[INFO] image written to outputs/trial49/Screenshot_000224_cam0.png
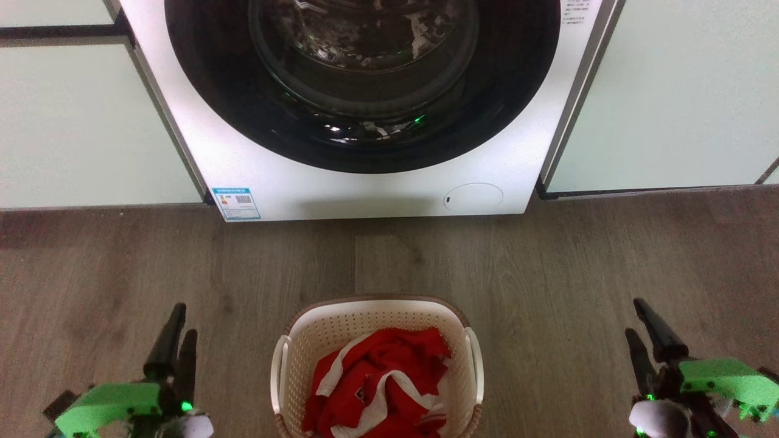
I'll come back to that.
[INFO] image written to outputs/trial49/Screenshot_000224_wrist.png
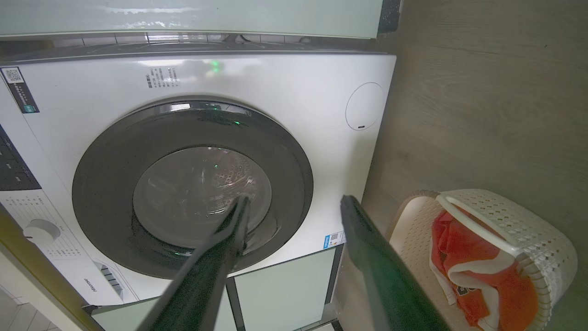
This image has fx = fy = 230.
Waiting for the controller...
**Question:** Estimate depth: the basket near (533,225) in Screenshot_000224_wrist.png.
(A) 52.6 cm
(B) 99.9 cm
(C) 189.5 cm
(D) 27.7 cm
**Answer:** (D) 27.7 cm

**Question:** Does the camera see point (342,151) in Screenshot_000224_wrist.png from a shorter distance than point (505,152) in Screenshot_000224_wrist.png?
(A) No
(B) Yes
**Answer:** (A) No

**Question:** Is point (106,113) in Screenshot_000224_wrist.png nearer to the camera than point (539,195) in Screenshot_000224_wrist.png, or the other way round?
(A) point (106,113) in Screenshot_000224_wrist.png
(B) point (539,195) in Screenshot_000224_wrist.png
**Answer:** (B) point (539,195) in Screenshot_000224_wrist.png

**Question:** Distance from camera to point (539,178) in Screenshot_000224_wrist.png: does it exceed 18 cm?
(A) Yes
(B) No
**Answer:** (A) Yes

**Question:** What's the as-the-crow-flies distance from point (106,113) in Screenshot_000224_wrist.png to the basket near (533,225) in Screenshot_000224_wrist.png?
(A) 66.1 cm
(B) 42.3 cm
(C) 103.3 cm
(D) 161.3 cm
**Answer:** (A) 66.1 cm

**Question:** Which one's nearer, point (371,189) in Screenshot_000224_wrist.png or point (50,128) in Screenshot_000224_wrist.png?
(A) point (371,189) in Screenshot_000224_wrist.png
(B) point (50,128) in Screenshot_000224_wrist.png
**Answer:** (B) point (50,128) in Screenshot_000224_wrist.png

